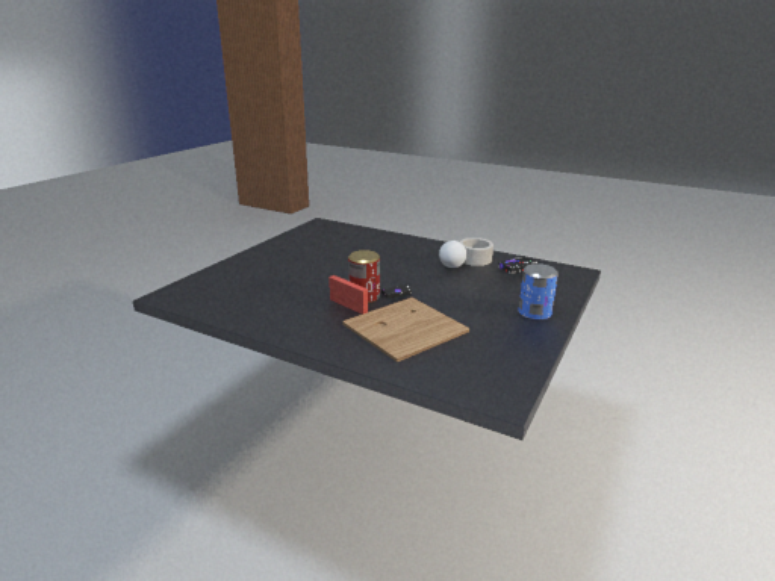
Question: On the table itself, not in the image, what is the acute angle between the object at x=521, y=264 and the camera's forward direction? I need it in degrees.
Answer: 61°

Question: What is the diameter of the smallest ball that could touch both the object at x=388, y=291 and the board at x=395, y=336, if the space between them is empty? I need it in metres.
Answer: 0.030 m

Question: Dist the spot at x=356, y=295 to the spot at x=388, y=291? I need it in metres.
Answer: 0.115 m

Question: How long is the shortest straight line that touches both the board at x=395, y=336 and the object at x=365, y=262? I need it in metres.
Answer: 0.044 m

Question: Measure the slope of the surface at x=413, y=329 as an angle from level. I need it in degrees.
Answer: 0°

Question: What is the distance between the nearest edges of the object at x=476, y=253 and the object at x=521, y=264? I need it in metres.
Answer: 0.033 m

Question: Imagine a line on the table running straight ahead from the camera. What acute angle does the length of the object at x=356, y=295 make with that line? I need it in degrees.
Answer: 47°

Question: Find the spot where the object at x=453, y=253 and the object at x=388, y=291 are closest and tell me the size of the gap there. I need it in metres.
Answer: 0.162 m

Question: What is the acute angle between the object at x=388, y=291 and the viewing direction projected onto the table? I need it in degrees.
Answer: 65°

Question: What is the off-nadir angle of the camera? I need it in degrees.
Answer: 65°

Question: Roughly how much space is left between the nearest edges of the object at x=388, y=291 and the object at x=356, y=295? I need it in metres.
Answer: 0.083 m

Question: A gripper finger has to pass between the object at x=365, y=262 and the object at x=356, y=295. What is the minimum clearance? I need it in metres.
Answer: 0.015 m

